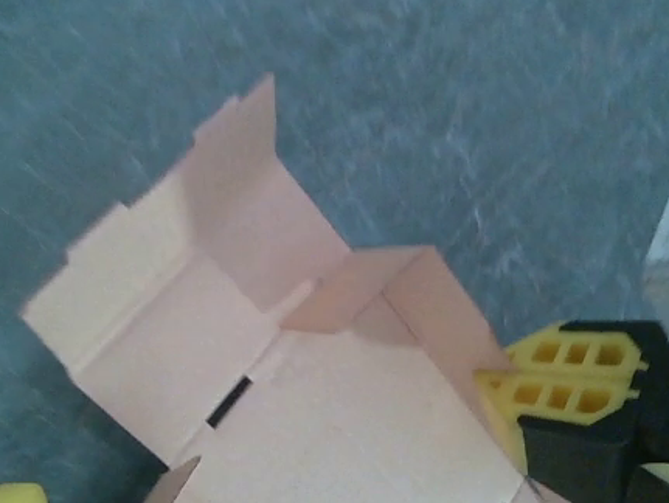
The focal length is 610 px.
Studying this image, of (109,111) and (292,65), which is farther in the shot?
(292,65)

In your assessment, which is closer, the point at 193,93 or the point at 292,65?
the point at 193,93

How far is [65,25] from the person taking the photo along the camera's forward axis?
0.835 ft

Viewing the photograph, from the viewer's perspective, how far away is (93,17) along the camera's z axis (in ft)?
0.857

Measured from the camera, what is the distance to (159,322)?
19.8 centimetres

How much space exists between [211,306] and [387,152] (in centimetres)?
14.5

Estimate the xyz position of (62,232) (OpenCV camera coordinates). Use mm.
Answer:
(-104, -7, 232)

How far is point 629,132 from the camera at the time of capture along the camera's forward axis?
416 mm

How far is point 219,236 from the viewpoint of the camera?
20.7 cm

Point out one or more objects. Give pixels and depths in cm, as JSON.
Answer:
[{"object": "sheet", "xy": [318, 472], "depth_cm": 23.3}]

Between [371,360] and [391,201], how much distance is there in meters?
0.091

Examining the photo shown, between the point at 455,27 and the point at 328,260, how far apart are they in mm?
207

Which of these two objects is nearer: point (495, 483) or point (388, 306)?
point (388, 306)

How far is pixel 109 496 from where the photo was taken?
21.4 cm

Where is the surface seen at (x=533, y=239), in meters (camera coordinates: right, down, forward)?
(0.112, -0.006, 0.346)

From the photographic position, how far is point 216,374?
0.209 m

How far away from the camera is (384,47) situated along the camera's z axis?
13.14 inches

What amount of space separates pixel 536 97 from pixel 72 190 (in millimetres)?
278
